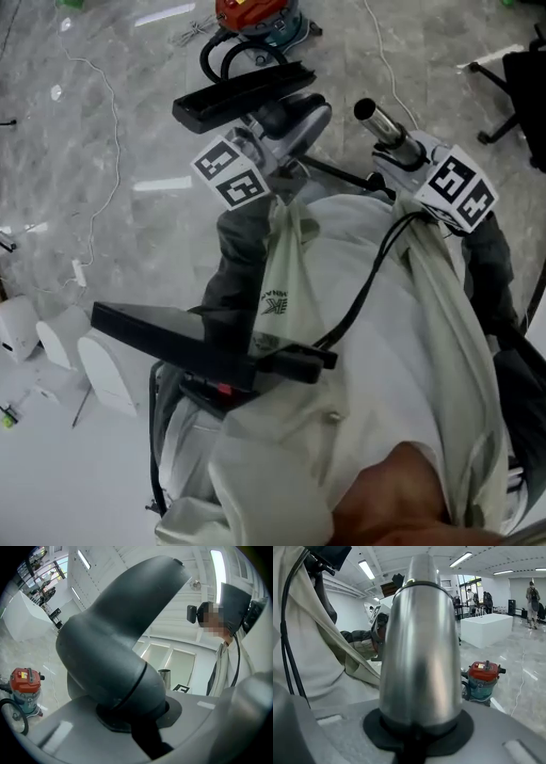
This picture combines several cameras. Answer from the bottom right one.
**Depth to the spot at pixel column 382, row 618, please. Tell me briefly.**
Looks like 18.7 cm.

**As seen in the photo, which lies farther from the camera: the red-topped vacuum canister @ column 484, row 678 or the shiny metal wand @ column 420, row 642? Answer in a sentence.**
The farther one is the red-topped vacuum canister.

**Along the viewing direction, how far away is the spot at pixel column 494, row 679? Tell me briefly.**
Depth: 52.1 cm.

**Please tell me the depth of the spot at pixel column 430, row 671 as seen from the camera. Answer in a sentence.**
I'd say 5.3 cm.

